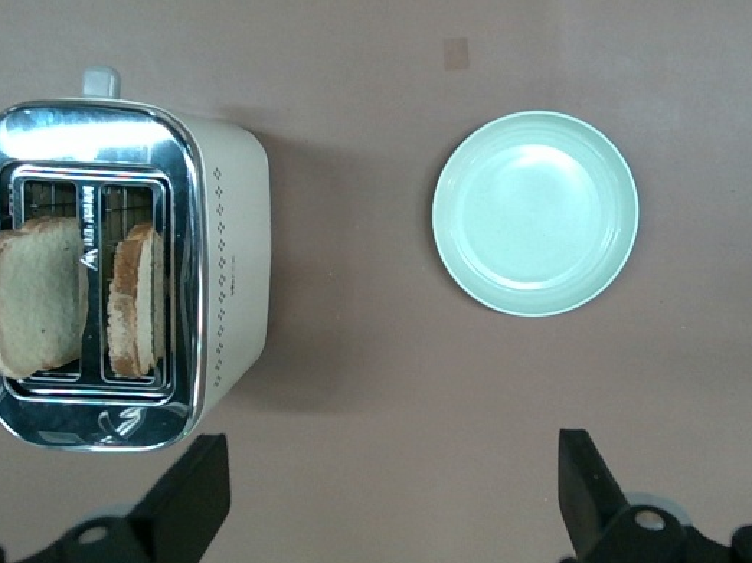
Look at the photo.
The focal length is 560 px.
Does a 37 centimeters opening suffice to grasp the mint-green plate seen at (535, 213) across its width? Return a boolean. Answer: true
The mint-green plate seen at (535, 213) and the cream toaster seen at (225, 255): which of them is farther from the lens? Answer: mint-green plate
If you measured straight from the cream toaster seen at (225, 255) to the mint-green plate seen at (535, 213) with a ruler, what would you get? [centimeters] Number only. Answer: 29.1
